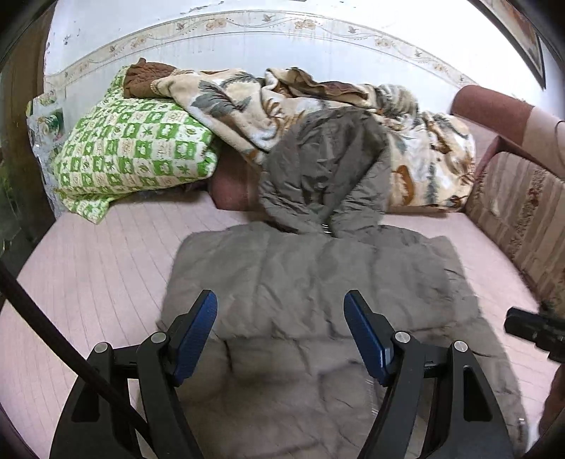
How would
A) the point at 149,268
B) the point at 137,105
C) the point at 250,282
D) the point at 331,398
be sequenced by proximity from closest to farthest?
the point at 331,398
the point at 250,282
the point at 149,268
the point at 137,105

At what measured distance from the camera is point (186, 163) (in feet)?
1.214

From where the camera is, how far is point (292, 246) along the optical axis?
0.299 m

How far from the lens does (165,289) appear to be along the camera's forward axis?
29.8 cm

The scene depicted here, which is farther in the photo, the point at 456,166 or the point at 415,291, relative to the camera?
the point at 456,166

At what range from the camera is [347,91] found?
479 mm

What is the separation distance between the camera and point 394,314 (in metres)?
0.222

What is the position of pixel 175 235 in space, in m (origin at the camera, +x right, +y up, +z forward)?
(-0.213, 0.001, 0.401)

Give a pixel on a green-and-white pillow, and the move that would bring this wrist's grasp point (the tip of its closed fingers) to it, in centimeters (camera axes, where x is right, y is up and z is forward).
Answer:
(134, 151), offset (-29.9, 20.5, 21.4)

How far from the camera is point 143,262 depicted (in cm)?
33.3

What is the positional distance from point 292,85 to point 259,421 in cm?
71.1

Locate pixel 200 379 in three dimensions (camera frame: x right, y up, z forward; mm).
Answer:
(-83, -147, 176)

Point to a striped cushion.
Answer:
[522, 212]

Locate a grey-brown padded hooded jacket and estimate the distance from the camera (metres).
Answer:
(318, 282), 0.250 metres

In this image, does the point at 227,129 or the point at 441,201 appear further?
the point at 441,201

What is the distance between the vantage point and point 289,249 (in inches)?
11.56

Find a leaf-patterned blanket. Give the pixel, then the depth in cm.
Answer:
[282,102], 46.4 cm

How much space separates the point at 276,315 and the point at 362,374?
0.401 feet

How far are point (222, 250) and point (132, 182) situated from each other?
0.300m

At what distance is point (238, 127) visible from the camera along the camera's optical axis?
1.295ft

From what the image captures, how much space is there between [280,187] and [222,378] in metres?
0.316
